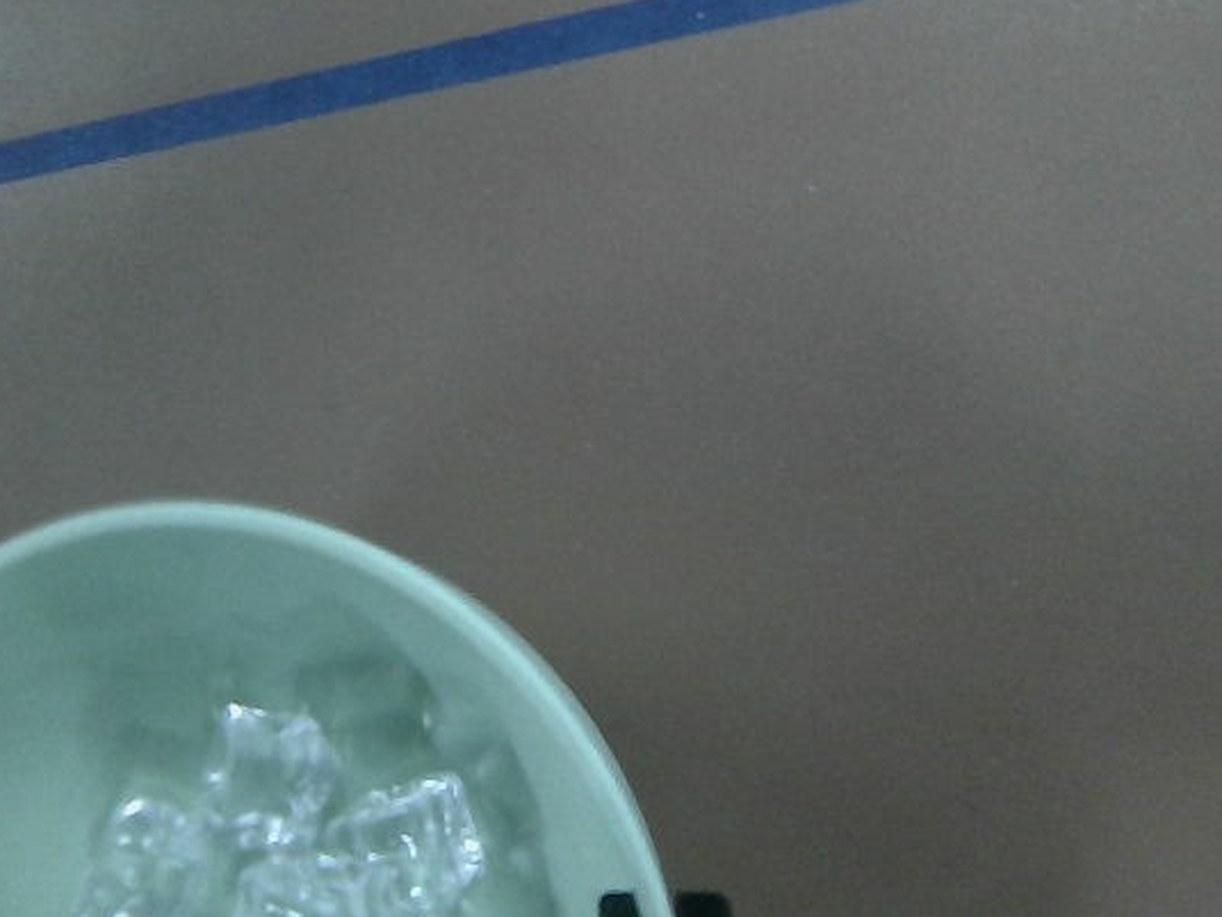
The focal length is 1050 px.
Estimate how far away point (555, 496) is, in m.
0.204
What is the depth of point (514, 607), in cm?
20.3
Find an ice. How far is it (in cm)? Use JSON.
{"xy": [277, 767], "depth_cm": 19.8}
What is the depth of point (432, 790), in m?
0.197
